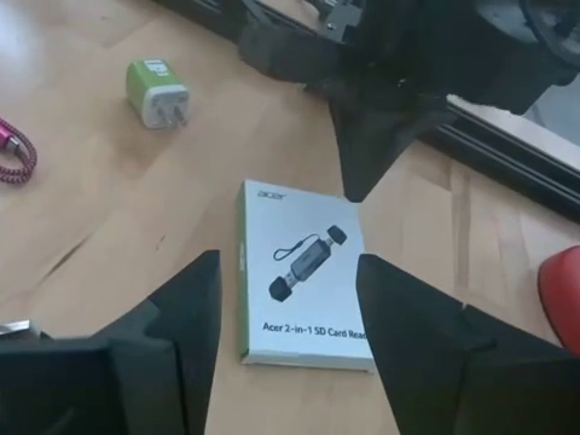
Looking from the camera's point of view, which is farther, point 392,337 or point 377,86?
point 377,86

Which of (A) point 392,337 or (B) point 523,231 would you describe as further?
(B) point 523,231

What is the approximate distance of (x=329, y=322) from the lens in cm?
22.1

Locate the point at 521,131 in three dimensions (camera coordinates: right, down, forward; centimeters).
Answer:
(29.4, -11.0, 52.0)

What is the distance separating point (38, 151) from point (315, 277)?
18.8 centimetres

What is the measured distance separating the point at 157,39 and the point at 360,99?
236 millimetres

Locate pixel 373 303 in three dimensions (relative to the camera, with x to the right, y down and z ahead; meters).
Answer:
(0.020, 0.020, 0.094)

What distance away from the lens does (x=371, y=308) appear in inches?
3.78

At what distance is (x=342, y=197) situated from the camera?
0.318m

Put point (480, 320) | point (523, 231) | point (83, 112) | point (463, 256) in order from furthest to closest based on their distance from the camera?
point (523, 231)
point (463, 256)
point (83, 112)
point (480, 320)

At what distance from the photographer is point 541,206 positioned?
439 mm

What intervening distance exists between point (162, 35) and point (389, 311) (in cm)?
36.7

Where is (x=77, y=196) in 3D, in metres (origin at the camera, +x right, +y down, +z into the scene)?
(-0.126, -0.013, 0.223)

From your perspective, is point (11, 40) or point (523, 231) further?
point (523, 231)

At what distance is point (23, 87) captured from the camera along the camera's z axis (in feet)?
0.844

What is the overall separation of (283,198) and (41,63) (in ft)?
0.685

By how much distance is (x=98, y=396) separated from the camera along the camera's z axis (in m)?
0.037

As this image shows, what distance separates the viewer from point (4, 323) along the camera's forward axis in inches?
6.61

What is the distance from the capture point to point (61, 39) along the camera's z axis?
30.4cm

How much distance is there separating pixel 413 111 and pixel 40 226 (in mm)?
219

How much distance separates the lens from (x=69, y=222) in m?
0.211

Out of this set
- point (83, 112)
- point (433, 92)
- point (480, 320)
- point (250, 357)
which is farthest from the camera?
point (83, 112)

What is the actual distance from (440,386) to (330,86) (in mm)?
184
